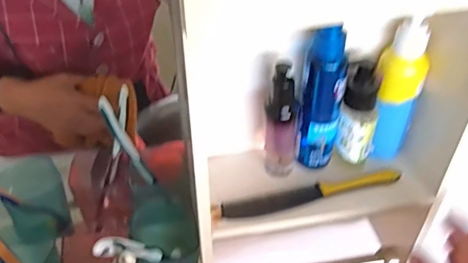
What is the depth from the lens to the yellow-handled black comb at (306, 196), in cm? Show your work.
Edge pixels: (212, 216), (401, 176)
True span across the view ≈ 18.4 cm
Apparent span = √((401 - 212)² + (216 - 176)²) = 193 px
Focal length ≈ 470 px
Depth = focal length × true span / apparent span = 470 × 18.4 / 193 = 44.8 cm
